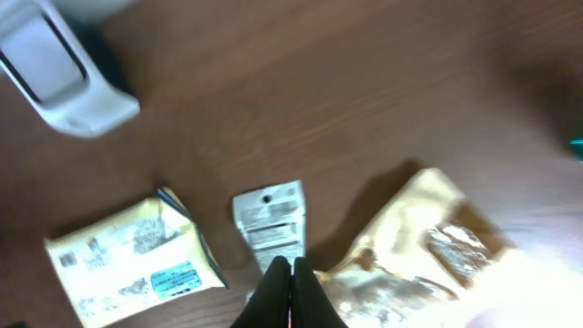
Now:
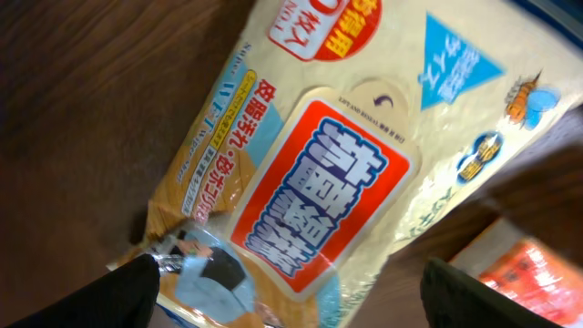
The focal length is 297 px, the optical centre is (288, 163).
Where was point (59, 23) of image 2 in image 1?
[122, 192]
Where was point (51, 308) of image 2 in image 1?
on the gripper
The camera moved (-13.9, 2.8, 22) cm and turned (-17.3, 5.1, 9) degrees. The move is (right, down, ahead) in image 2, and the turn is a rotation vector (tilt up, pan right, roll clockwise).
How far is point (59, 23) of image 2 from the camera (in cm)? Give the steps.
Same point in image 1: (122, 192)
Lens distortion: small
Without the rotation = (122, 192) rotated by (17.3, -5.1, -9) degrees = (85, 131)
Shift in y = 131 − 23 = 108 px
Pixels from centre = 131 − 163 = -32 px
Depth = (focal length × move down − pixels from centre × move ahead) / shift = (297 × 2.8 − (-32) × 22) / 108 = (831.6 − (-704)) / 108 = 1535.6 / 108 = 14.2 cm
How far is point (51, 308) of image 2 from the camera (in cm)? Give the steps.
Same point in image 1: it moves with the camera, so can't triangulate
Estimated depth ≈ 6.1 cm
